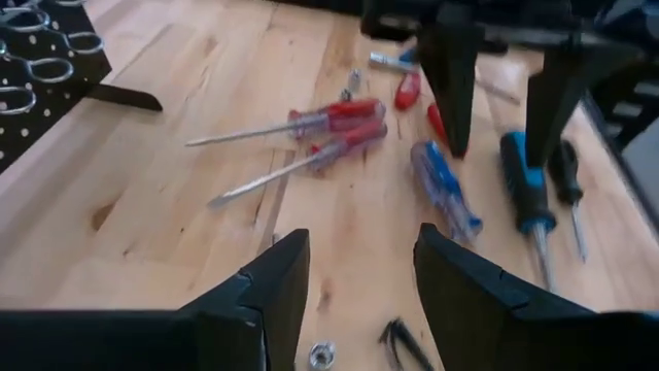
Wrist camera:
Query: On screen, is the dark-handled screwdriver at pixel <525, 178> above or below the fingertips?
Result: The dark-handled screwdriver at pixel <525, 178> appears above the fingertips in the picture.
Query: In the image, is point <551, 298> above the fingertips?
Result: Nope.
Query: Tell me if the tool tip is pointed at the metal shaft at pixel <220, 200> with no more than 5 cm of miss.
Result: nope
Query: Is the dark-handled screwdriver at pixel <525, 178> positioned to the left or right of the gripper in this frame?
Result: The dark-handled screwdriver at pixel <525, 178>? right.
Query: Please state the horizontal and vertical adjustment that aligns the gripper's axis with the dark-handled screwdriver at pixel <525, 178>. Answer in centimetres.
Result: It's 17.0 cm right and 4.2 cm down in the gripper's frame.
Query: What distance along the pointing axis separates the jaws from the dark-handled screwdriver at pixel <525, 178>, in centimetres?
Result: 19.9 cm ahead.
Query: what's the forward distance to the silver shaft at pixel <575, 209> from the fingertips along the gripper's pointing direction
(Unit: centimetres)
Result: About 20.2 cm along the axis.
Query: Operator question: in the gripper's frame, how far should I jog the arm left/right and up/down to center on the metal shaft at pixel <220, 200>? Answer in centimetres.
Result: To line the gripper up with the metal shaft at pixel <220, 200> in its own frame, it should move 10.7 cm left and 5.2 cm down.
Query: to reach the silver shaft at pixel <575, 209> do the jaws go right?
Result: yep
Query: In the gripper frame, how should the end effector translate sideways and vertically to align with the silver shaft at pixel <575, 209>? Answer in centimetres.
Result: To center the silver shaft at pixel <575, 209> on the tool axis, the gripper moves 22.7 cm right and 7.5 cm down.
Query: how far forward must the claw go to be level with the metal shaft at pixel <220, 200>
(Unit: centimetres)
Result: That'd be 17.0 cm.
